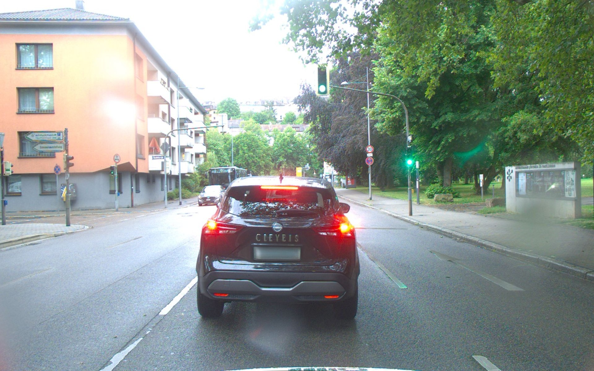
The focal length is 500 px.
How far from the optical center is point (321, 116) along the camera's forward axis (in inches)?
2499

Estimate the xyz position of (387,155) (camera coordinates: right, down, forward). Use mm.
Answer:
(9089, -2787, 52908)

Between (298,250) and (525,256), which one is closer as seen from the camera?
(298,250)

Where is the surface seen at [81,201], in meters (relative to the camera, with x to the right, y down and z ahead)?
(-14.72, 1.18, 33.37)

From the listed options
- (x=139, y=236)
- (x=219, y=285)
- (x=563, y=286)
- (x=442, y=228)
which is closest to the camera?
(x=219, y=285)

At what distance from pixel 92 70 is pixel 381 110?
1959cm

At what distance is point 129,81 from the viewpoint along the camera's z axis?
3347 centimetres

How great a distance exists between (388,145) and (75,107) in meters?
32.6

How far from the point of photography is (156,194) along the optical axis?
140 ft

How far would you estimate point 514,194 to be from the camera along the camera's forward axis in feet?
66.7

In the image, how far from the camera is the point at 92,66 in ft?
109

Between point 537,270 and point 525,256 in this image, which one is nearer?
point 537,270

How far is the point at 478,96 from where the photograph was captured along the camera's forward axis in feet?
122

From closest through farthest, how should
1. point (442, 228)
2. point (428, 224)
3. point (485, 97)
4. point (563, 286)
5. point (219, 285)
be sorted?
1. point (219, 285)
2. point (563, 286)
3. point (442, 228)
4. point (428, 224)
5. point (485, 97)

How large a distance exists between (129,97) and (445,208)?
21.5m

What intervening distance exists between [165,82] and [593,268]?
141ft

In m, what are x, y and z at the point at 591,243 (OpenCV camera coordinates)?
(6.44, 1.29, 11.11)

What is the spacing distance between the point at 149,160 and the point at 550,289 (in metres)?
35.2

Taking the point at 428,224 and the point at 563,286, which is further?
the point at 428,224

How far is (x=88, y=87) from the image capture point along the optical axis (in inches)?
1306

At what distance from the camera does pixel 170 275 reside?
8.53m

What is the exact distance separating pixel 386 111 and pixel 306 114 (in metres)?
32.6

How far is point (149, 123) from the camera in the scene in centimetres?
3899
